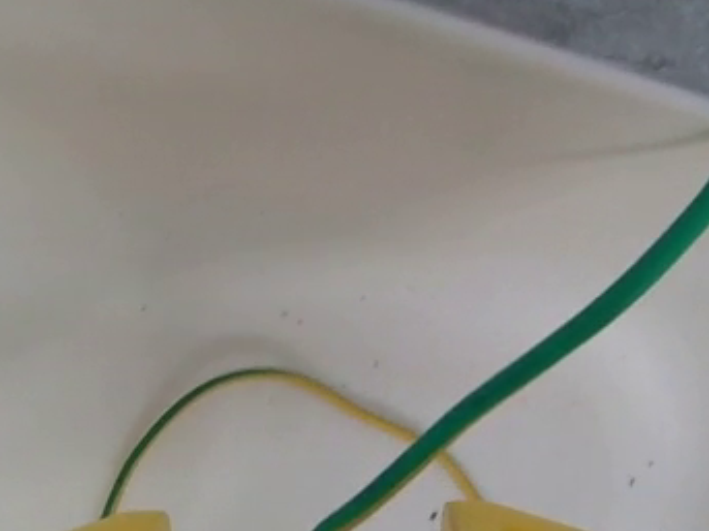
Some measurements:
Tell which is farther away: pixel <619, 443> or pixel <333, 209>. Pixel <619, 443> sits farther back.
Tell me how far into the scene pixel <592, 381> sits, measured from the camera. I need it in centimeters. Roughly 17.0 centimetres.
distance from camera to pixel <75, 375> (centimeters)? The camera is 12.1 centimetres from pixel <75, 375>.
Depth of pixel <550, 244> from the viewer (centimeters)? It's about 16.6 centimetres away.
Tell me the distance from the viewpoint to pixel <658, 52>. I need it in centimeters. It's roughly 18.7 centimetres from the lens.
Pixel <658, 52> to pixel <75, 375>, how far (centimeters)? Somewhere around 14.5 centimetres.
